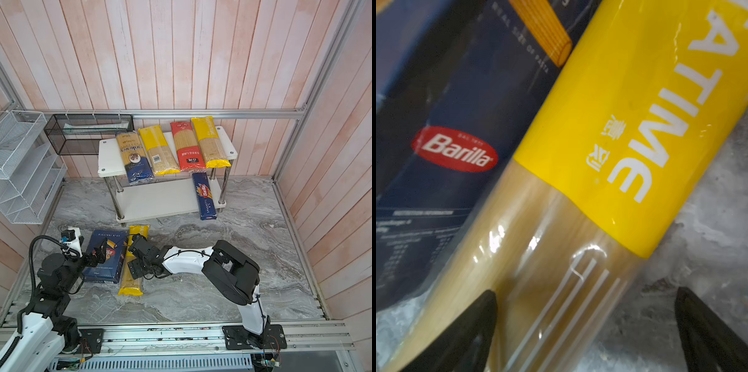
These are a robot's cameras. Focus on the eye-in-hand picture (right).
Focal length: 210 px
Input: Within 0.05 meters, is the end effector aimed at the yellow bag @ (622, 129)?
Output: no
